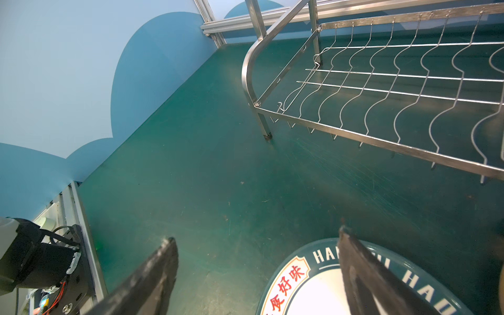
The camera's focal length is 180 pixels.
If the end effector wanted to touch the lettered plate seen at (313, 286), how should it shift along each of its own axes, in inches?
Answer:
right by 3, down by 5 and forward by 2
